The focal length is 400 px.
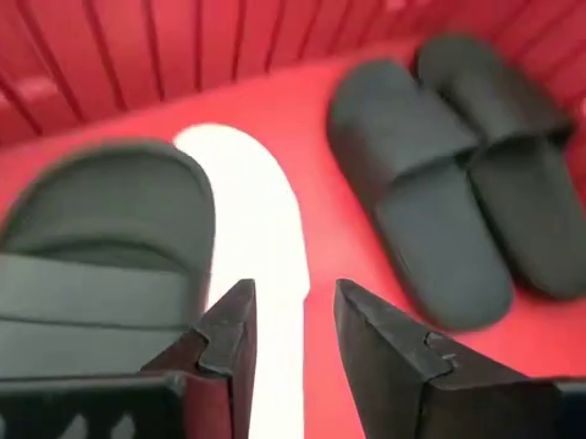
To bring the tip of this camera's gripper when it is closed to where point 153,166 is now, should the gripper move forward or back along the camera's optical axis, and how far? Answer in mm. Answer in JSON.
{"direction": "forward", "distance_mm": 77}

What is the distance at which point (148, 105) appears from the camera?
31.1 centimetres

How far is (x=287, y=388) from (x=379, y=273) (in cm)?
12.0

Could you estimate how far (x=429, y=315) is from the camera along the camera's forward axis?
0.993 ft

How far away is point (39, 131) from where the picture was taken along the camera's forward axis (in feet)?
0.912

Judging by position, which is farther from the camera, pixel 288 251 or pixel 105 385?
pixel 288 251

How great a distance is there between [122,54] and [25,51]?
0.187 ft

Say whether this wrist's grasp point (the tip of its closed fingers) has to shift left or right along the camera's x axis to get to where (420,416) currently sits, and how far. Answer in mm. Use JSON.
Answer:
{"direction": "right", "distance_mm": 19}

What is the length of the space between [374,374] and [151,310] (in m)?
0.113

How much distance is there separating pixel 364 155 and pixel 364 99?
5.0 centimetres

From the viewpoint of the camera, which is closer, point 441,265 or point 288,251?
point 288,251

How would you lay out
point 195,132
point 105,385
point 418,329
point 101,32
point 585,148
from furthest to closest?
point 585,148 → point 195,132 → point 101,32 → point 418,329 → point 105,385

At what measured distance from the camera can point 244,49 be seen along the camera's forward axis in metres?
0.304

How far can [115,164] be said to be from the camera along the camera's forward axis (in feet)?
0.601

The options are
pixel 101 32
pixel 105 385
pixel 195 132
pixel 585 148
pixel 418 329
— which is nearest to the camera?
pixel 105 385

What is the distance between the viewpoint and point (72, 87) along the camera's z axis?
25.6 cm

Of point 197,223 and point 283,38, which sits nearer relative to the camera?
point 197,223

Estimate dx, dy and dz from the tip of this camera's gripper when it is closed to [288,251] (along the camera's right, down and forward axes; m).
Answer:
(-0.004, 0.002, 0.155)

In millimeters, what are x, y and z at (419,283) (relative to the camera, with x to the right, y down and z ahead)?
(93, 48, 302)

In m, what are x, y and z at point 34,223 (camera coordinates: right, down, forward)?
(-0.117, 0.002, 0.170)

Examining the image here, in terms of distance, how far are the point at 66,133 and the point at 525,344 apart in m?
0.401

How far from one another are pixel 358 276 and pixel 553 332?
17.0cm

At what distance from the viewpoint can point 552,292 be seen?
31.5 centimetres

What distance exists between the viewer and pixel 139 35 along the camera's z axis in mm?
244

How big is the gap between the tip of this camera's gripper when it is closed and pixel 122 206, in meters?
0.110

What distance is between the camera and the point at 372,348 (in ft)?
0.262

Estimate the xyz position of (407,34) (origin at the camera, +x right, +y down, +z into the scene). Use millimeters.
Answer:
(111, -181, 397)
